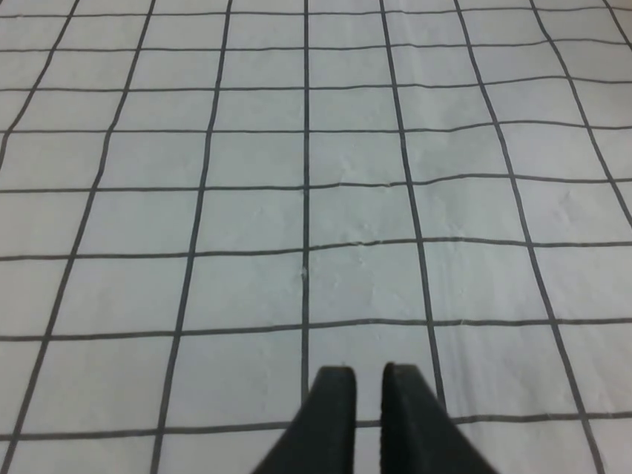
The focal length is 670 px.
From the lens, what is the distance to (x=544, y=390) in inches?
9.41

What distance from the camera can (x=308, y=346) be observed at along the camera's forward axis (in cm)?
25.2

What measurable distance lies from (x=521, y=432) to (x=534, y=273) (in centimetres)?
7.4

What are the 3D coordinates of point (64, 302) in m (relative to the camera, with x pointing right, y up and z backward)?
(-0.098, -0.026, -0.267)

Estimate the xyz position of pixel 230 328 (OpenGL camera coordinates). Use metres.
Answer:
(-0.033, -0.035, -0.258)

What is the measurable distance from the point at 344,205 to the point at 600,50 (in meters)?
0.202

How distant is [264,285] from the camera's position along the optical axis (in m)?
0.272

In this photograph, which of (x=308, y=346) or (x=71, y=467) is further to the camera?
(x=308, y=346)

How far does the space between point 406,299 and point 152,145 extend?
5.94 inches

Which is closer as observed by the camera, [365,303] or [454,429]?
[454,429]

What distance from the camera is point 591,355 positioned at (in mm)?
249

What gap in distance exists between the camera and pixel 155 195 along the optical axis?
1.012 feet

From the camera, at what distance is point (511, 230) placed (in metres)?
0.293

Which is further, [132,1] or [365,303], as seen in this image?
[132,1]

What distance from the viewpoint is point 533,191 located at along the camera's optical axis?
12.19 inches

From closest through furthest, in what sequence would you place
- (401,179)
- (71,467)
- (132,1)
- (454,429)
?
(454,429) → (71,467) → (401,179) → (132,1)

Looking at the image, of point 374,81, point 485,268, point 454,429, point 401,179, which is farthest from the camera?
point 374,81

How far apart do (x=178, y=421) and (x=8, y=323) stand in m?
0.081

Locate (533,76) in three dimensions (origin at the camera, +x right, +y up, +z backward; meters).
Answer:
(0.122, 0.090, -0.372)

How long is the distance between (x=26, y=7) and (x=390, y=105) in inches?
9.40

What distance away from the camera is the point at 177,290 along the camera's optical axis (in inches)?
10.67

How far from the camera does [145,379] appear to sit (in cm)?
24.3

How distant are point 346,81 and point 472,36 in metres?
0.090
